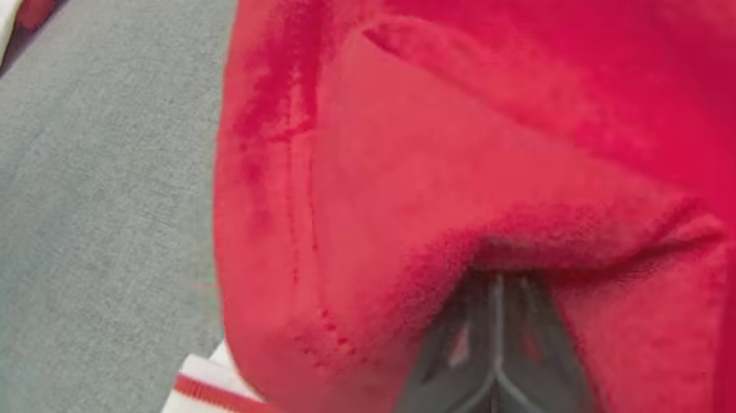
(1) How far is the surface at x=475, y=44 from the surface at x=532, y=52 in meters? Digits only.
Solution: 0.011
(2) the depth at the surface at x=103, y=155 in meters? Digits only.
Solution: 0.251
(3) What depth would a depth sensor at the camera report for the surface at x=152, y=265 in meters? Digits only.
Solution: 0.196
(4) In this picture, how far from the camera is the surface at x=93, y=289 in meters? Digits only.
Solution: 0.210
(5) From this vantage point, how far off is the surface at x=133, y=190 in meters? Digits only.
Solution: 0.224
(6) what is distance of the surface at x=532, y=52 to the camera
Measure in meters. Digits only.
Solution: 0.110
